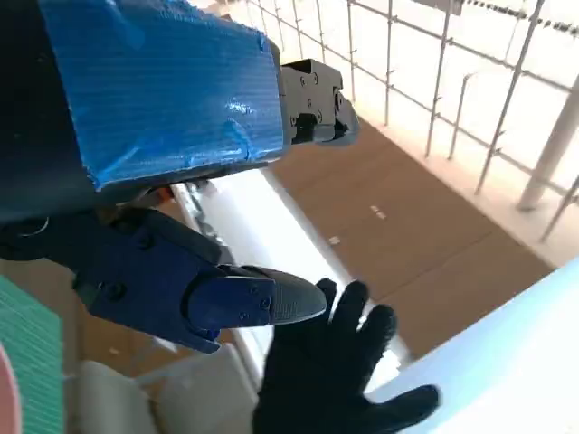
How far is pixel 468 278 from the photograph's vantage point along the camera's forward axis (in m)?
2.00

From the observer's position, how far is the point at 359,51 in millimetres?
3534

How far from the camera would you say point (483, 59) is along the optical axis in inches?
98.46

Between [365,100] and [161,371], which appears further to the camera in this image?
[365,100]

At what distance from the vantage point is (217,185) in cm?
329.3

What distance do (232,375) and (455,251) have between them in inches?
57.28

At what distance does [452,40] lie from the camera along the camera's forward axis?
2.63 metres

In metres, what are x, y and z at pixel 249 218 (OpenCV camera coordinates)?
(-0.325, -0.008, 2.958)

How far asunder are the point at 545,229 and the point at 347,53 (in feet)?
8.14

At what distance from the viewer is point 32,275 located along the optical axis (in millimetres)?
1871

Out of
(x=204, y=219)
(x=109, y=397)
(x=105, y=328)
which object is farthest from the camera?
(x=204, y=219)

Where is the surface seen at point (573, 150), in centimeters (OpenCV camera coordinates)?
(176.8, -42.7, 218.1)

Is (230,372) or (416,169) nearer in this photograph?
(230,372)

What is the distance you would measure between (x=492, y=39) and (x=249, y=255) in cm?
228.0

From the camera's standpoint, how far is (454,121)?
2.90 meters

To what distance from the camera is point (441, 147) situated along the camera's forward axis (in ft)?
10.18

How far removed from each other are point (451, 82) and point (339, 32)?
1.42m

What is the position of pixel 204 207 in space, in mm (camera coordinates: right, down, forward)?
(-746, -104, 3140)

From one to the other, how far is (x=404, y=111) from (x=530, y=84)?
112.1 centimetres

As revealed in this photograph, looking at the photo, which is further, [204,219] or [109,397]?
[204,219]

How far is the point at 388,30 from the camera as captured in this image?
10.245ft

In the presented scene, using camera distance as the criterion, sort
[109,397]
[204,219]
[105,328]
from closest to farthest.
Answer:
[109,397], [105,328], [204,219]

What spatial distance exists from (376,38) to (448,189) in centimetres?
173.3
